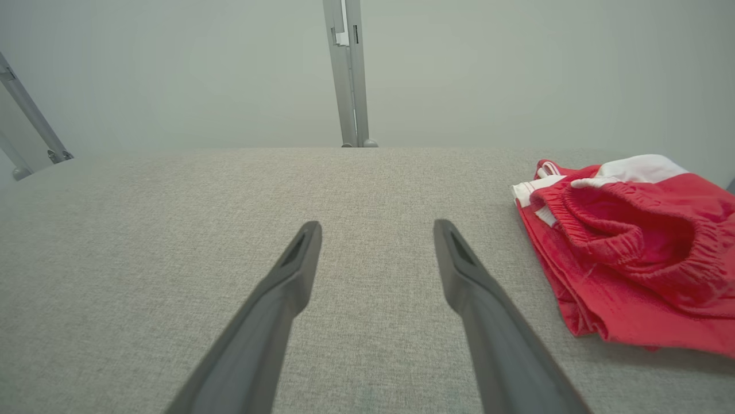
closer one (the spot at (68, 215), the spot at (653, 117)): the spot at (68, 215)
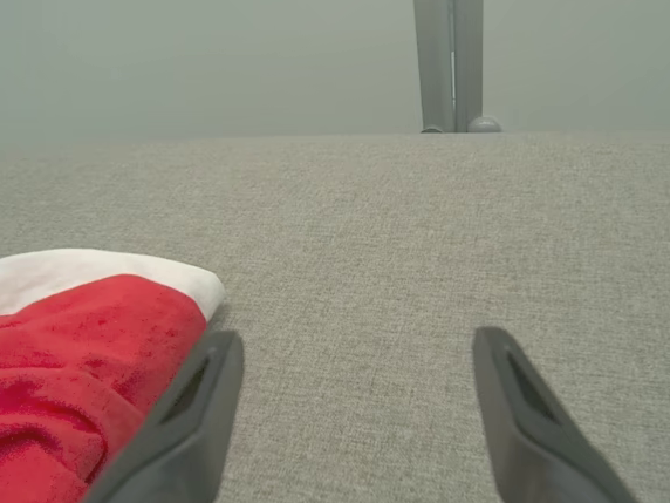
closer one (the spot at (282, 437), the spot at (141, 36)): the spot at (282, 437)
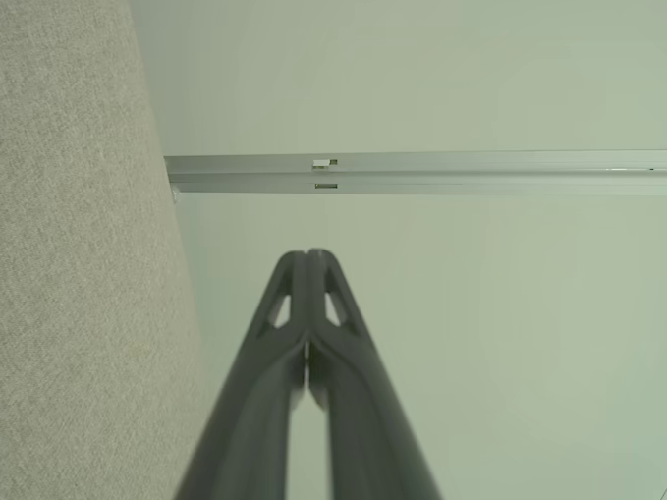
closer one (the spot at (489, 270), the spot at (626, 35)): the spot at (626, 35)
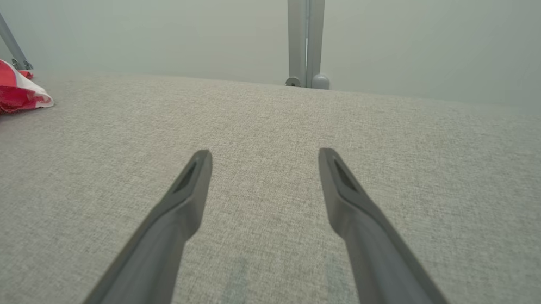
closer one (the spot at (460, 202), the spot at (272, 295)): the spot at (272, 295)
